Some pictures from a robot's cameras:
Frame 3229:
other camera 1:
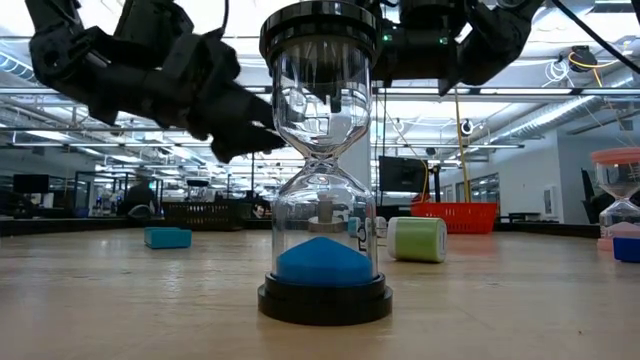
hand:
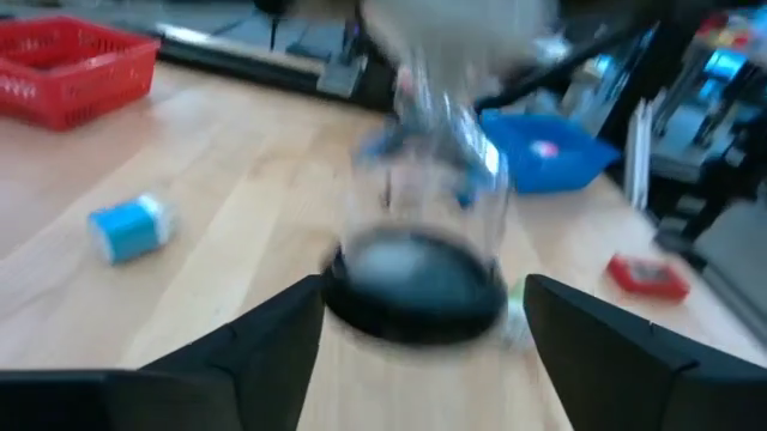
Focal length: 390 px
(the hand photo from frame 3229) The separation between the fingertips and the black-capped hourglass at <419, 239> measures 34 millimeters.
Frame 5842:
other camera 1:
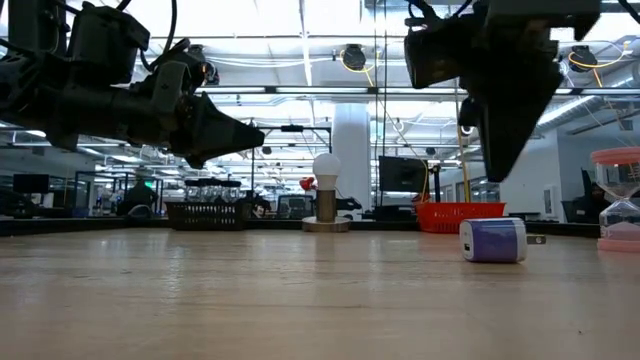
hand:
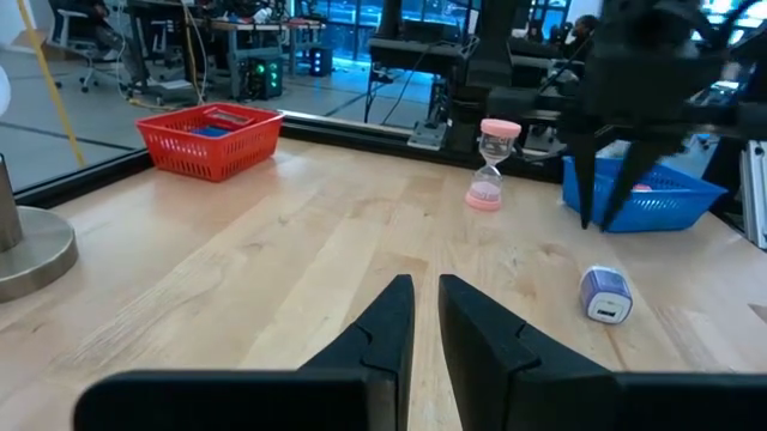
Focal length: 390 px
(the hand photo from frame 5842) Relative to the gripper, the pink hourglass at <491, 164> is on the right.
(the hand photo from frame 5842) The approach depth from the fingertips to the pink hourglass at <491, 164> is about 355 millimeters.
